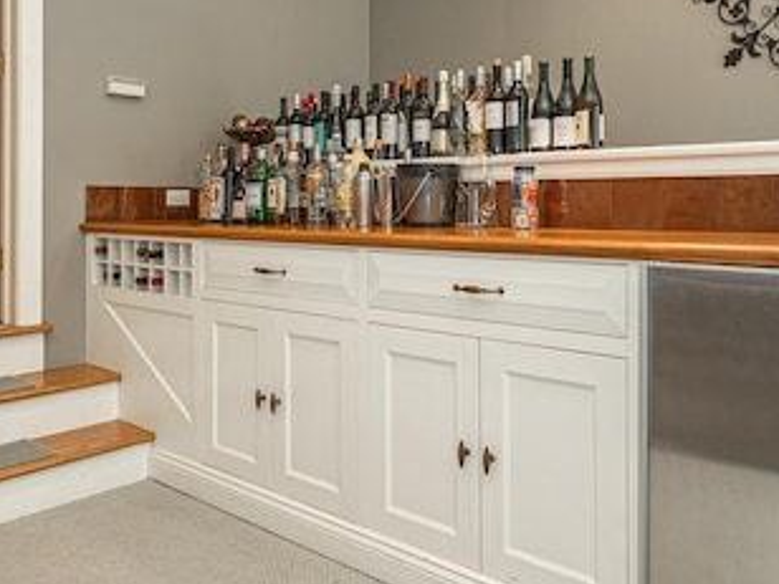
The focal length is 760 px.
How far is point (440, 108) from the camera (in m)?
2.76
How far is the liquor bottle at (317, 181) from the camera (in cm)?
266.2
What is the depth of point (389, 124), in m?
2.88
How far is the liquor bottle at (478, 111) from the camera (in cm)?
266.3
